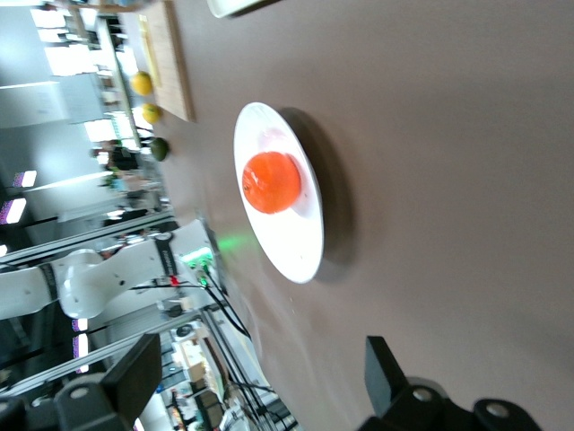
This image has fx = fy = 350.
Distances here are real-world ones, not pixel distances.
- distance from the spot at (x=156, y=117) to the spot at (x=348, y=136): 39.2 inches
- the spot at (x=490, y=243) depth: 8.6 inches
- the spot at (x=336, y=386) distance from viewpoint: 19.9 inches
